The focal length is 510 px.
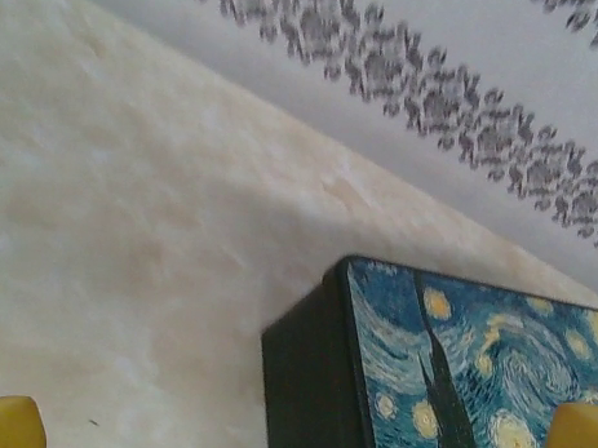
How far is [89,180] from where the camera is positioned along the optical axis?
0.974 feet

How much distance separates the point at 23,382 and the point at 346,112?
32.0 cm

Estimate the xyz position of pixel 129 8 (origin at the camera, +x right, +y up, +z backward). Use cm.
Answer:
(-13.1, 16.7, -39.5)

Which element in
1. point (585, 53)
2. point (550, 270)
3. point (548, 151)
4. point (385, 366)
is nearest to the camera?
point (385, 366)

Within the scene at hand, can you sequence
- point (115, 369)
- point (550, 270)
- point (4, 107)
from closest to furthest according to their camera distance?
point (115, 369), point (4, 107), point (550, 270)

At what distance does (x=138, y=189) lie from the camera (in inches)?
12.24

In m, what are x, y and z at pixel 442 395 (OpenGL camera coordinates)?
(0.065, -0.078, -0.228)

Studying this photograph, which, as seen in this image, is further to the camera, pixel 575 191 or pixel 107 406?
pixel 575 191

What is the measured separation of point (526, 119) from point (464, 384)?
26.8 cm

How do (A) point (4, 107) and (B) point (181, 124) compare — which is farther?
(B) point (181, 124)

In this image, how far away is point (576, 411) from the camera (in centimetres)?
8.6

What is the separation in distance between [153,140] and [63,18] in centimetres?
11.4

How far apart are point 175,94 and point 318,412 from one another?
0.820ft

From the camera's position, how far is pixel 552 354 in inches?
11.28

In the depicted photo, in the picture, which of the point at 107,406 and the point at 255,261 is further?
the point at 255,261

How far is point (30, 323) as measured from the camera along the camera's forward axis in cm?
23.7

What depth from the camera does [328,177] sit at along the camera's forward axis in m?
0.411

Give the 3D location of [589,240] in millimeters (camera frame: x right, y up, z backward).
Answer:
(290, -17, -508)

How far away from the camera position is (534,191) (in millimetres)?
474

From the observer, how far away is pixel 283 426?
0.836 ft

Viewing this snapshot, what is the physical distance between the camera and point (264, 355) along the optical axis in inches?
11.43

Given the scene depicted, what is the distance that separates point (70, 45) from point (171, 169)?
0.371 feet

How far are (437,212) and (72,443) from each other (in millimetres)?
348
